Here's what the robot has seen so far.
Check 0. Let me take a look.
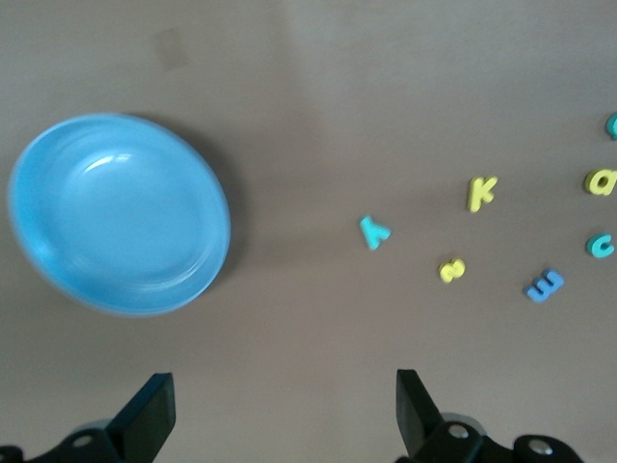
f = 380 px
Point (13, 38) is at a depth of 31.6 centimeters.
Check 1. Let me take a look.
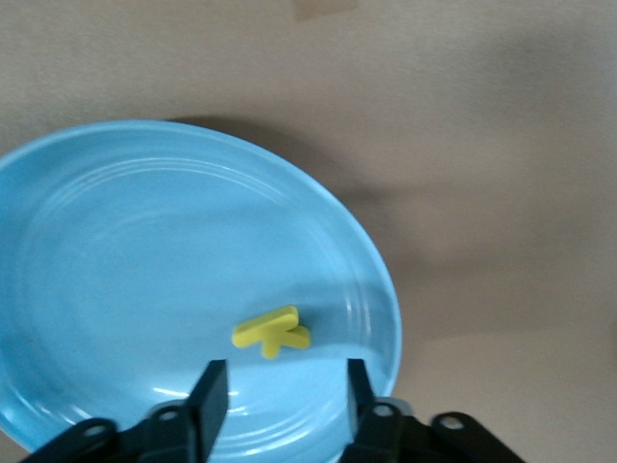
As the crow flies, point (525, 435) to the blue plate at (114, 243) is 24.7 centimeters.
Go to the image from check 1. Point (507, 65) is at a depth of 14.5 centimeters.
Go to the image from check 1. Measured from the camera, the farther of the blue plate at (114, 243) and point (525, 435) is point (525, 435).
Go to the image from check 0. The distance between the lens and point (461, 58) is 32.6 centimeters.
